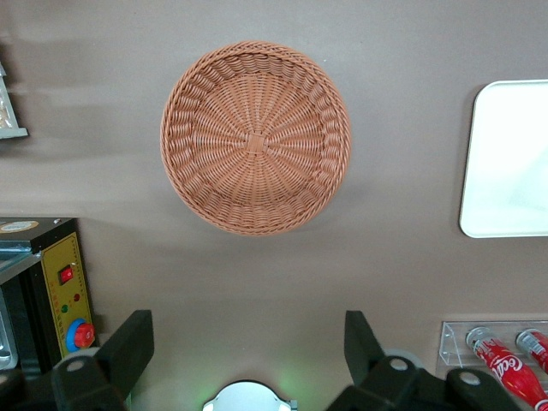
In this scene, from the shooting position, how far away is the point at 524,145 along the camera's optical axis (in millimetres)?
556

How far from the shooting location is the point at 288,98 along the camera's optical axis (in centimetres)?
52.8

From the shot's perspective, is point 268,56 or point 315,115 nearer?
point 268,56

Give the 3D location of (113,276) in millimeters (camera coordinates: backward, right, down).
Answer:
(-636, -313, 129)

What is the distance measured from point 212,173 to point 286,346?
14.95 inches

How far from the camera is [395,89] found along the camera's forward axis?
536 mm

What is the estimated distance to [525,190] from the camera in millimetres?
577

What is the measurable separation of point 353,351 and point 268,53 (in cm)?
44.1

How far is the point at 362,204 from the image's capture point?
59.0 cm

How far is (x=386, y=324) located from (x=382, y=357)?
60.2cm

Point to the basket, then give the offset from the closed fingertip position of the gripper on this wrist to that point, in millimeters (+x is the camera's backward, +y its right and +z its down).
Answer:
[255,137], offset (-385, -22, -172)

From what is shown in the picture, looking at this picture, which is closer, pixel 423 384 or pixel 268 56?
pixel 423 384

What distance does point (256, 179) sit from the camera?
56.7cm

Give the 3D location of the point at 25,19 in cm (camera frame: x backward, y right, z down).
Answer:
(-51.6, -39.0, -29.6)

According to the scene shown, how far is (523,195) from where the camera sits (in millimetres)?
580

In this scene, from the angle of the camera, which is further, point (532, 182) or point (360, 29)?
point (532, 182)

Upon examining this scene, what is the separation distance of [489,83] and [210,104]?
45.1cm

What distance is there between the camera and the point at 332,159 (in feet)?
1.738

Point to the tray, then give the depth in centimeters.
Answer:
(509,158), 56.2 centimeters
